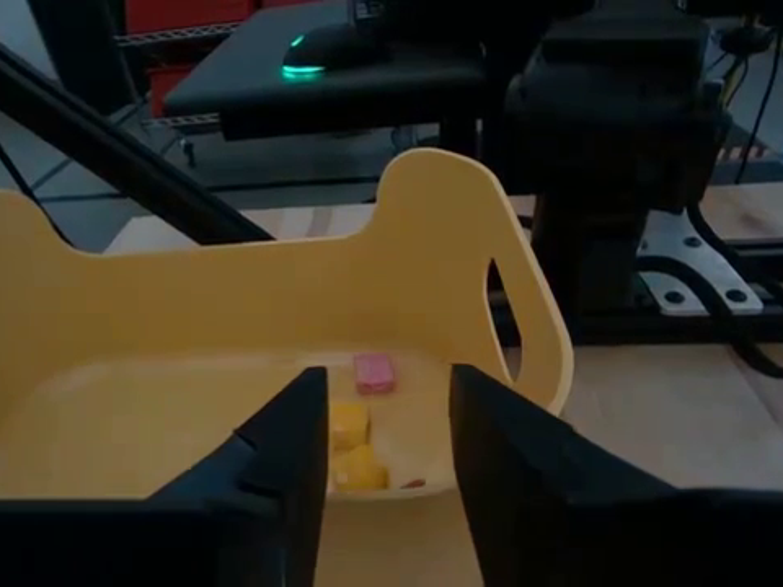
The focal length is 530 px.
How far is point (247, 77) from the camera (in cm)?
59.8
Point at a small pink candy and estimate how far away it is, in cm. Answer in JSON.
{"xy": [374, 367], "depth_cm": 29.2}
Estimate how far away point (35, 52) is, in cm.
312.9
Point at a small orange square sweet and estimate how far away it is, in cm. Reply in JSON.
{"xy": [348, 413], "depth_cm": 26.5}
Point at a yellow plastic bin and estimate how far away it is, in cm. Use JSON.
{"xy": [87, 364], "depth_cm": 31.3}
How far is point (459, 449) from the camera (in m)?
0.092
